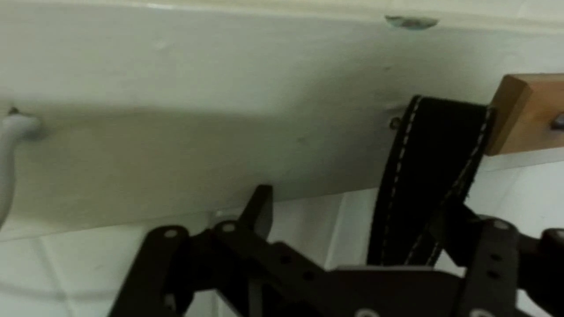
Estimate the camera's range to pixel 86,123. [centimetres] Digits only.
11.7
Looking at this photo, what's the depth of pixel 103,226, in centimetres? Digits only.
15.5
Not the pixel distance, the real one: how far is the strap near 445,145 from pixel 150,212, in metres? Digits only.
0.133
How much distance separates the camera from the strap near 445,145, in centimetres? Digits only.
13.3
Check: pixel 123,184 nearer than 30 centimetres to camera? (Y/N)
Y
